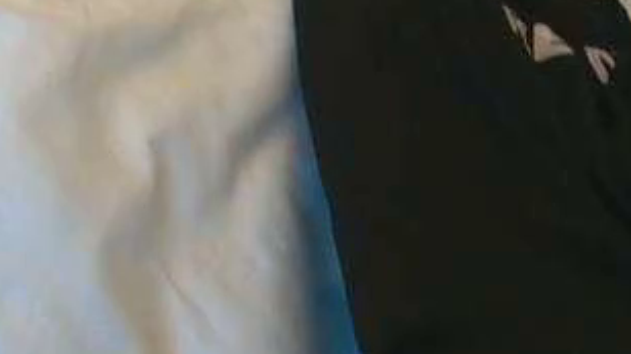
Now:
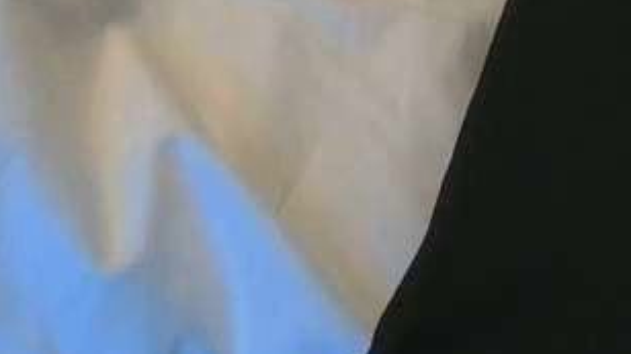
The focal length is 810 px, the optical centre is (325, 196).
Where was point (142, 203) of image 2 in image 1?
out of view
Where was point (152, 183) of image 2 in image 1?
out of view
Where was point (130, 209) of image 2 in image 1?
out of view
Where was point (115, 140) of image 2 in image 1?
out of view
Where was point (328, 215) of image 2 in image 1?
out of view
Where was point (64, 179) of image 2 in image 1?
out of view
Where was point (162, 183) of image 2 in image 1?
out of view
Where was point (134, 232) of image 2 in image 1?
out of view
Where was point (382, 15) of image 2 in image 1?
out of view
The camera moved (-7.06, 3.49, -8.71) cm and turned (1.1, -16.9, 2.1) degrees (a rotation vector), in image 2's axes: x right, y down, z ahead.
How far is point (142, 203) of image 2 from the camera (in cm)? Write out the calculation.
Same point in image 1: out of view, so can't triangulate
Depth by eye ≈ 28.3 cm
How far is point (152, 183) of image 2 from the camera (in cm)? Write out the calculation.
Same point in image 1: out of view, so can't triangulate
Depth by eye ≈ 28.7 cm
